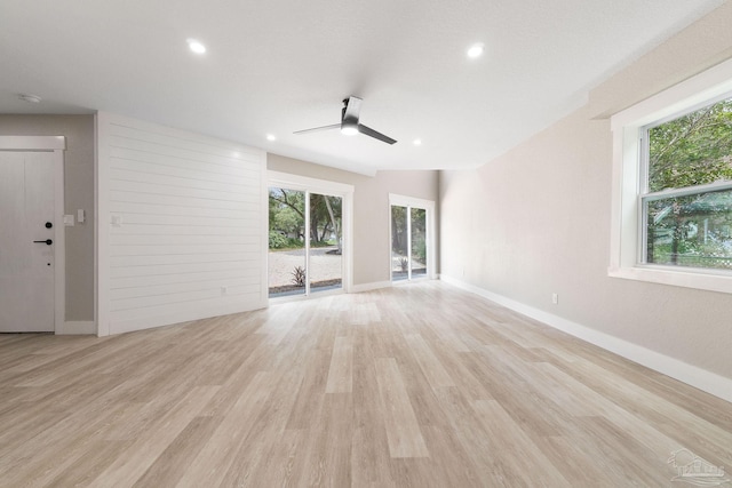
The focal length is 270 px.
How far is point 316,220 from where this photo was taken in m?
5.30

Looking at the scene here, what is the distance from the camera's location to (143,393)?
192 centimetres

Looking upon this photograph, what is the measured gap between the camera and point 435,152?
14.8 feet

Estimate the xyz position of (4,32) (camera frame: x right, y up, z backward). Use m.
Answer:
(-2.53, 1.48, -1.92)

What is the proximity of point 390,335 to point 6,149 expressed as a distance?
502 cm

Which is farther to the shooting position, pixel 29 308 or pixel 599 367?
pixel 29 308

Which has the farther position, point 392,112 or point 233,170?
point 233,170

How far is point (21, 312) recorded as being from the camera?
3.27 metres

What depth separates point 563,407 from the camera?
1.74 metres

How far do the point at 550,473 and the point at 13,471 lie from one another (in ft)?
8.07

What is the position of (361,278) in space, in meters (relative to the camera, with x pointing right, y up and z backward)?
(-0.09, -0.75, -5.97)

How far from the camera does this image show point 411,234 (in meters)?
7.13

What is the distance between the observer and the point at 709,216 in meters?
2.08

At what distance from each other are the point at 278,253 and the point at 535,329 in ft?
13.1

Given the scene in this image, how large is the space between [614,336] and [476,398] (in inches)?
71.7

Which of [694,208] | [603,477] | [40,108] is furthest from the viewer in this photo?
[40,108]

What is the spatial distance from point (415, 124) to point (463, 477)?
335 centimetres

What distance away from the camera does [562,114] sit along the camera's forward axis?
3178 mm

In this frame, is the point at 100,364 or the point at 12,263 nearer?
the point at 100,364

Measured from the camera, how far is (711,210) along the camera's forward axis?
207cm

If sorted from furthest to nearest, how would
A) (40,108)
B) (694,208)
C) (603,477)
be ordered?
1. (40,108)
2. (694,208)
3. (603,477)

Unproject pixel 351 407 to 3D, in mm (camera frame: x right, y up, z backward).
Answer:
(-90, -1032, -1733)

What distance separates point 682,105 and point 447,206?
4.80m
